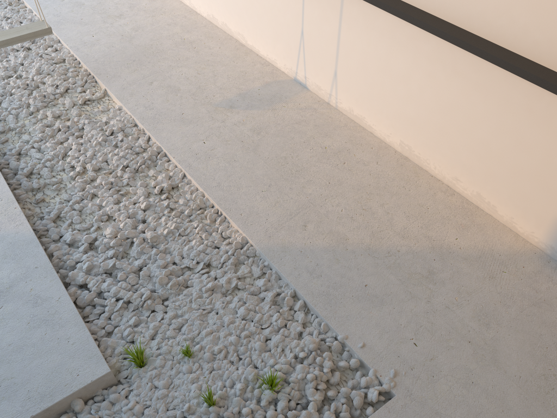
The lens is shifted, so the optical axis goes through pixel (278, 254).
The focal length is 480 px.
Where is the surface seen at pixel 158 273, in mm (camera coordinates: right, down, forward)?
(-549, 87, 2189)

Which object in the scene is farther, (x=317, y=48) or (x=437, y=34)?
(x=317, y=48)

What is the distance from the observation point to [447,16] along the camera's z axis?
6.90 ft

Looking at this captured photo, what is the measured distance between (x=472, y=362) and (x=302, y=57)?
2.17 metres

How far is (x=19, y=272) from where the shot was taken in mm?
2141

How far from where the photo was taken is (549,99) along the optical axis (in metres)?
1.93

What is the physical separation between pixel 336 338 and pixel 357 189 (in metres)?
0.91

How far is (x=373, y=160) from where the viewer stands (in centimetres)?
273

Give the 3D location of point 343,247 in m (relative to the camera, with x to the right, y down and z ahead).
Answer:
(0.31, -0.03, 2.31)

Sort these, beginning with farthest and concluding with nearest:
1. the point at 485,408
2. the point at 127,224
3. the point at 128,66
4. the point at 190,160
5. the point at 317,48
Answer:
the point at 128,66 > the point at 317,48 > the point at 190,160 > the point at 127,224 > the point at 485,408

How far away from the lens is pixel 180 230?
241 cm

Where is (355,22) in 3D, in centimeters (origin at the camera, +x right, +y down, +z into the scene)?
(42, -125, 259)

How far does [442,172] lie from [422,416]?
1.36m

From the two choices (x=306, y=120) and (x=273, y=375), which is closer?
(x=273, y=375)

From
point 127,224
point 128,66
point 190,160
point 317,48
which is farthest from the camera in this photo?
point 128,66

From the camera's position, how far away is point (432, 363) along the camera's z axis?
191cm

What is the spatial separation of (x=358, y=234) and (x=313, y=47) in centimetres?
135

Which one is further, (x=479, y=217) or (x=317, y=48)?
(x=317, y=48)

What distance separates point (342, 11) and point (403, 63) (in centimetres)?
49

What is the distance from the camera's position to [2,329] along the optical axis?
1.95 metres

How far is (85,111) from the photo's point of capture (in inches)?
124

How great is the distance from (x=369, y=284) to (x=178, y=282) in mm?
863

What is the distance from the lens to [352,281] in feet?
7.15
